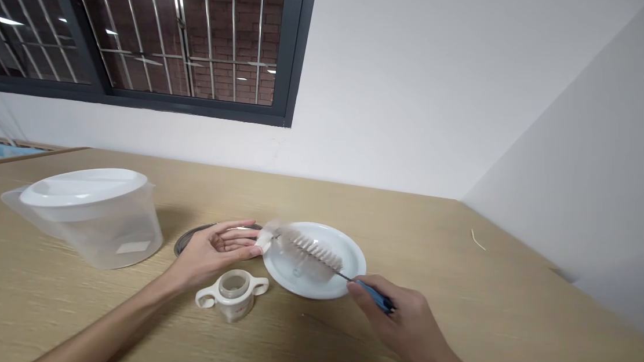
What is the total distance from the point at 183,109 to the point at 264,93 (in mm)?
909

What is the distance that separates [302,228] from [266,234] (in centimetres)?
11.8

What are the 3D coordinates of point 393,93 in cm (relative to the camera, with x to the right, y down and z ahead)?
(36.9, -61.5, 102.2)

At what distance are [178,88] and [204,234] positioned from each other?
2.077 metres

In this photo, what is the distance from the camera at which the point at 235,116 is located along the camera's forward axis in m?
0.707

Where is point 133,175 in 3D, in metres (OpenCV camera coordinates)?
(-0.317, -0.012, 0.253)

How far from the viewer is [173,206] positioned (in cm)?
47.7

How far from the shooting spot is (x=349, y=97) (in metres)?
1.063

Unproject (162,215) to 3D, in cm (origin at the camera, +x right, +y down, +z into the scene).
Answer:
(-44.5, 12.9, 43.6)

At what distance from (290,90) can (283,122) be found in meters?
0.150

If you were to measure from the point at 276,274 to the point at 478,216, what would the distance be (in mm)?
850

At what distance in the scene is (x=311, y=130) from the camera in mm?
1125

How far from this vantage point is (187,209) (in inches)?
18.97

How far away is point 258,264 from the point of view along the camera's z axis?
0.357 meters

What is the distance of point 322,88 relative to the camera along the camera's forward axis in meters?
1.057

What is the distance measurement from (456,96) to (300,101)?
30.30 inches

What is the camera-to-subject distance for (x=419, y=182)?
1128 mm

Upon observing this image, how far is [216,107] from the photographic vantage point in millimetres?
682
